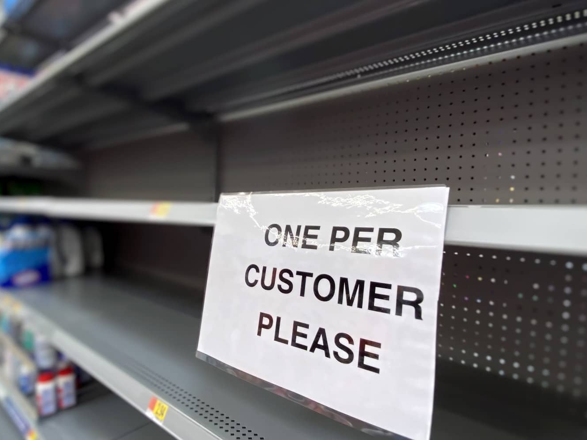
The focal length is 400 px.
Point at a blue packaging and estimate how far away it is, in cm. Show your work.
Location: (22, 257)
Edges: (17, 286), (27, 221)
Size in pixels = √((27 − 17)² + (286 − 221)²) = 66 px
Physical size ≈ 26.1 cm
Distance from the camera = focal length × physical size / size in pixels = 400 × 26.1 / 66 = 158.2 cm
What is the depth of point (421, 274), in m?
0.615
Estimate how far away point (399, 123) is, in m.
0.984
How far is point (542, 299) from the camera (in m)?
0.856
